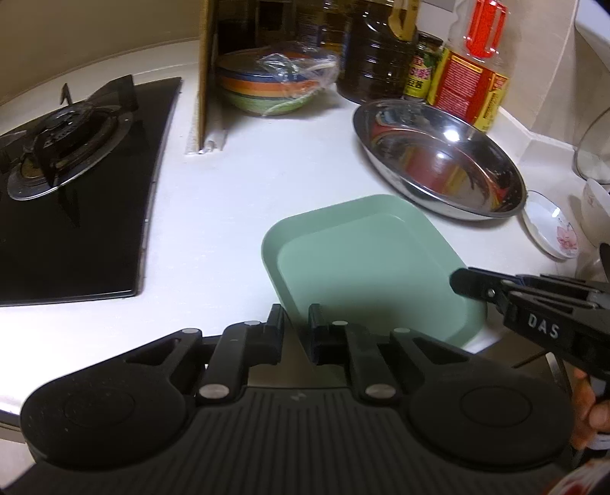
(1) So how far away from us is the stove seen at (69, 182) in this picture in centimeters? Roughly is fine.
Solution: approximately 24 centimetres
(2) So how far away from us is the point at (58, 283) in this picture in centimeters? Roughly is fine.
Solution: approximately 17 centimetres
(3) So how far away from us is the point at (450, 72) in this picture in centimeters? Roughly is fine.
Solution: approximately 31 centimetres
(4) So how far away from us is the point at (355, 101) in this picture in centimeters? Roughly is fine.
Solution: approximately 39 centimetres
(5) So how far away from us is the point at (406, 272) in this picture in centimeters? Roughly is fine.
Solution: approximately 20 centimetres
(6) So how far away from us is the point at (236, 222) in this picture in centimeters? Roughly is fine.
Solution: approximately 22 centimetres
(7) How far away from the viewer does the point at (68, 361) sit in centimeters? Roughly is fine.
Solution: approximately 14 centimetres
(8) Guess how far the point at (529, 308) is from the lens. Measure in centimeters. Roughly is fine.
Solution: approximately 11 centimetres
